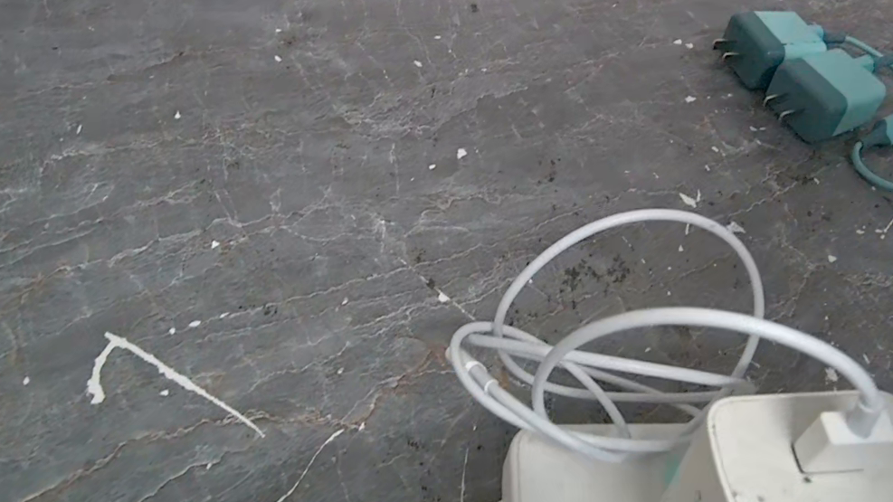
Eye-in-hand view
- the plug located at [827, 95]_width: 2.0 inches
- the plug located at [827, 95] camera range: 12.5 inches
